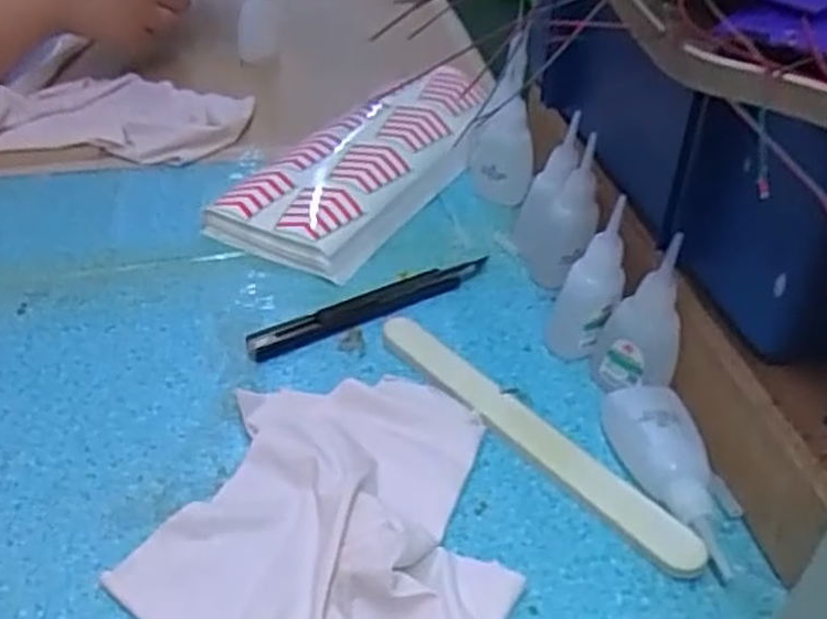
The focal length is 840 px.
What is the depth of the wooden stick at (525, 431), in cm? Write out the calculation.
Opposite edges: (384, 323), (703, 568)
Actual span ≈ 18.0 cm
Apparent span = sqrt((703 - 384)^2 + (568 - 323)^2) = 402 px
Distance = focal length * actual span / apparent span = 840 * 18.0 / 402 = 37.6 cm
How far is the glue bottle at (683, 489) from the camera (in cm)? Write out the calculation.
Opposite edges: (612, 390), (732, 577)
Actual span ≈ 9.2 cm
Apparent span = sqrt((732 - 612)^2 + (577 - 390)^2) = 222 px
Distance = focal length * actual span / apparent span = 840 * 9.2 / 222 = 34.8 cm
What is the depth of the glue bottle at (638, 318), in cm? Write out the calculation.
Opposite edges: (673, 236), (668, 386)
Actual span ≈ 6.8 cm
Apparent span = sqrt((673 - 668)^2 + (386 - 236)^2) = 150 px
Distance = focal length * actual span / apparent span = 840 * 6.8 / 150 = 38.1 cm
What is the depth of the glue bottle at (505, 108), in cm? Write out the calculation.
Opposite edges: (517, 33), (516, 206)
Actual span ≈ 10.7 cm
Apparent span = sqrt((517 - 516)^2 + (206 - 33)^2) = 173 px
Distance = focal length * actual span / apparent span = 840 * 10.7 / 173 = 52.0 cm
